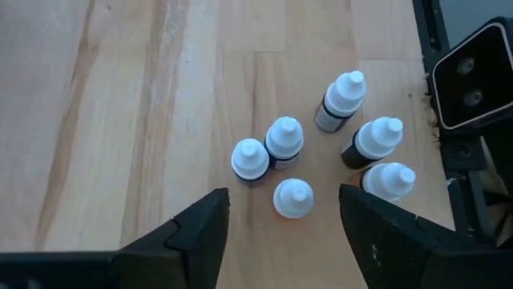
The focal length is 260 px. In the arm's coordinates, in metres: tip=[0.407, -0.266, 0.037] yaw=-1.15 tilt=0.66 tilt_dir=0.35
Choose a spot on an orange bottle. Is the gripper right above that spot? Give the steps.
Orange bottle: pixel (294, 197)
Going straight down, the gripper lands at: (282, 192)
Offset right in the image ~ 0.004 m
Offset up in the image ~ -0.003 m
Image right, in the arm's axes = (cos(yaw), sin(yaw)) = (cos(-1.15), sin(-1.15)) = (0.408, -0.913)
Image up, in the arm's axes = (-sin(yaw), cos(yaw)) = (0.913, 0.408)
Move = offset right * image right + offset up * image up = 0.004 * (0.408, -0.913) + (-0.003) * (0.913, 0.408) = (-0.001, -0.005) m
Target = tip + move = (0.407, -0.266) + (-0.001, -0.005) = (0.406, -0.271) m
Length of the move = sqrt((-0.001)**2 + (-0.005)**2) = 0.005 m
Lined up (within 0.02 m)? 0.005 < 0.02, so yes
